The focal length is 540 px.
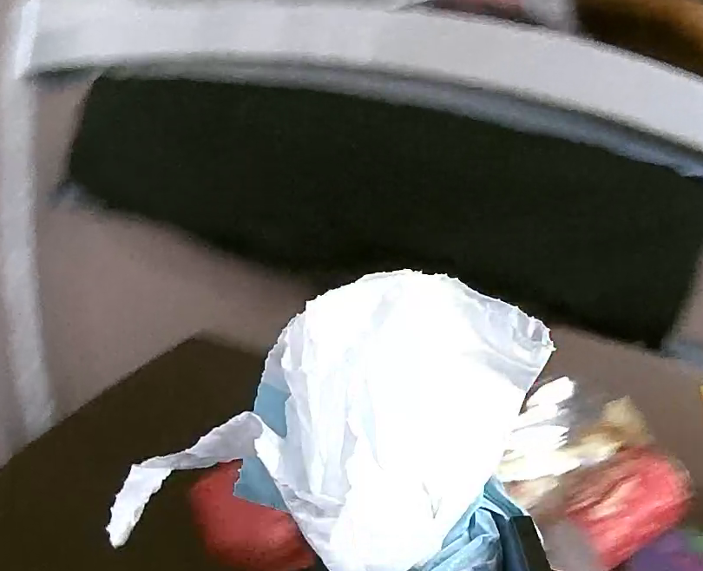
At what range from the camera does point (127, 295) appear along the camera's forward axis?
62.3cm

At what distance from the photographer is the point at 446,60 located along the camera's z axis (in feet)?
1.30

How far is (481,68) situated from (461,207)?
116 mm

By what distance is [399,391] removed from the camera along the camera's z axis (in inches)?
3.89

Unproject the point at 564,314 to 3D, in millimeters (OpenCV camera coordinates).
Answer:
(177, 21, 421)

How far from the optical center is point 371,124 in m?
0.44

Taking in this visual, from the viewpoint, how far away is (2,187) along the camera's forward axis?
0.61 m

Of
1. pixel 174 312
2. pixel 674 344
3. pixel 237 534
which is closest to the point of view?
pixel 237 534

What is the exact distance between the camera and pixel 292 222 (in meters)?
0.47

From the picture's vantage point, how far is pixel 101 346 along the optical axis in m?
0.67

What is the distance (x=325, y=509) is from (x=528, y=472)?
10.90 inches

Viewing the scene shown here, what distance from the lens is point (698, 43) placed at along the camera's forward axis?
46.3 cm

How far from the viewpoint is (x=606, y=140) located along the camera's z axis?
0.39 metres

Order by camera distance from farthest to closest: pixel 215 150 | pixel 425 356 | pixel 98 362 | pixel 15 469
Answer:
1. pixel 98 362
2. pixel 215 150
3. pixel 15 469
4. pixel 425 356

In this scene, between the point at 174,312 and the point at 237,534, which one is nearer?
the point at 237,534

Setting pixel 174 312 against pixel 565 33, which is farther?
pixel 565 33

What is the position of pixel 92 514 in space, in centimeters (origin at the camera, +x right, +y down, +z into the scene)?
(-17.5, 13.8, 29.7)

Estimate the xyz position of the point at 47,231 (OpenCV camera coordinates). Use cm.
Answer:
(-42.4, -9.3, 65.8)

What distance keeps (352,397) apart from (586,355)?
0.39 m

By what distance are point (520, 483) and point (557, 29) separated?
85.4cm

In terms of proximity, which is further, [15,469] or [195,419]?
[195,419]

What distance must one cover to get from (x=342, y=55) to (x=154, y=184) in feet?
0.75

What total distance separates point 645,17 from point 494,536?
1.985 ft
